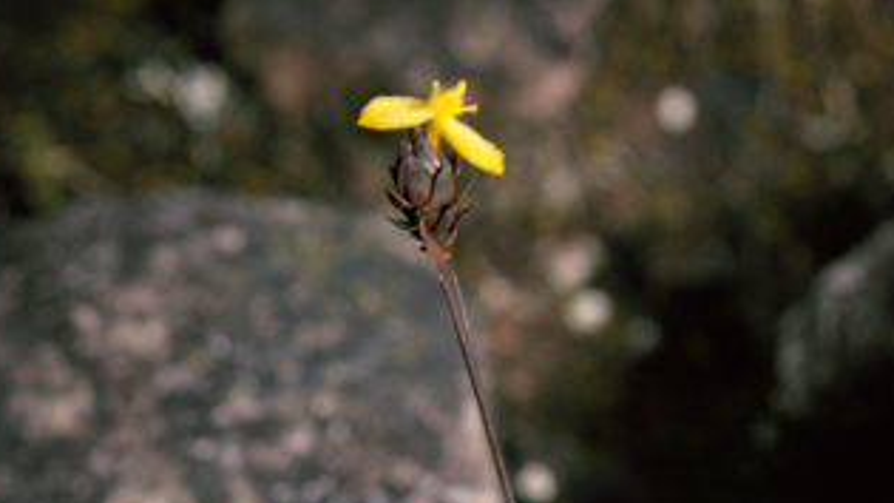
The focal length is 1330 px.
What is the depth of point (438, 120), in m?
0.15
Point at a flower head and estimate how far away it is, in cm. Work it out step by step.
Location: (435, 123)
Endpoints: (373, 100), (503, 154)
Size in pixels = √((503 - 373)² + (154 - 100)²) = 141 px
True size ≈ 1.6 cm
Distance = focal length · true size / size in pixels = 1330 · 1.6 / 141 = 15.1 cm
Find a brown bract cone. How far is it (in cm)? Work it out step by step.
Location: (427, 191)
Endpoints: (412, 129), (447, 257)
Size in pixels = √((447 - 412)² + (257 - 129)²) = 133 px
True size ≈ 1.4 cm
Distance = focal length · true size / size in pixels = 1330 · 1.4 / 133 = 14.0 cm
